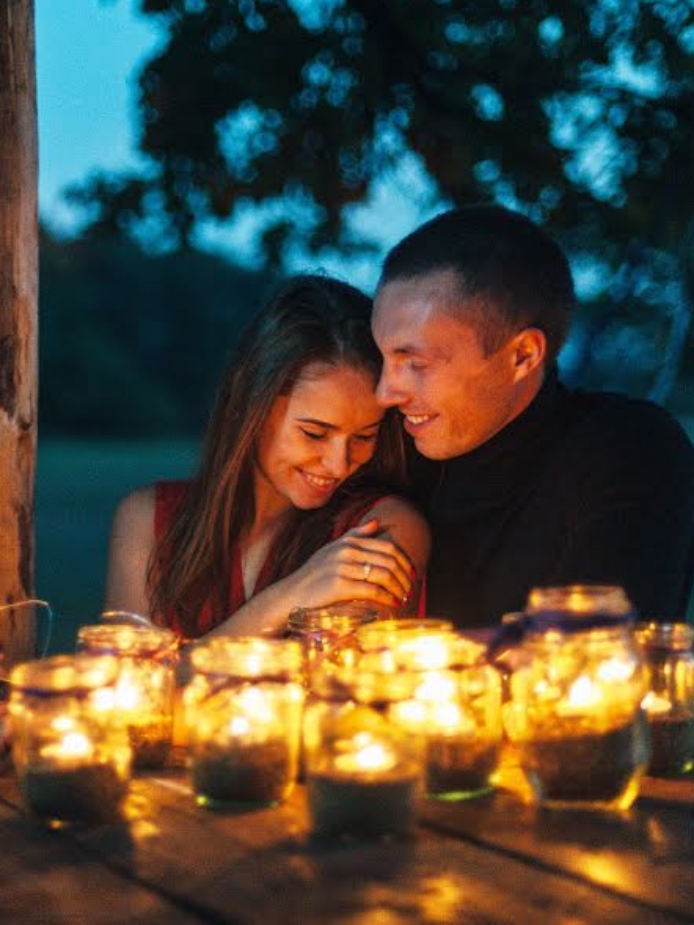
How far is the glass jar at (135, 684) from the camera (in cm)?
234.2
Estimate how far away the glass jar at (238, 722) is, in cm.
204.7
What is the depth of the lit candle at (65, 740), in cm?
200.2
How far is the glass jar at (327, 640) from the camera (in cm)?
243.9
